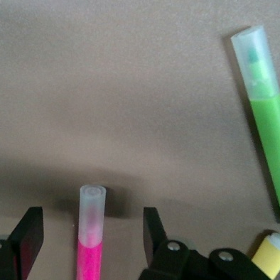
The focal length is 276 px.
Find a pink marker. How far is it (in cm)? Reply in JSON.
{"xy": [91, 246], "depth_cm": 17.3}
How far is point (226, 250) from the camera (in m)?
0.107
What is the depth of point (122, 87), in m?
0.151
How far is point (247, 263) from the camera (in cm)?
10.1
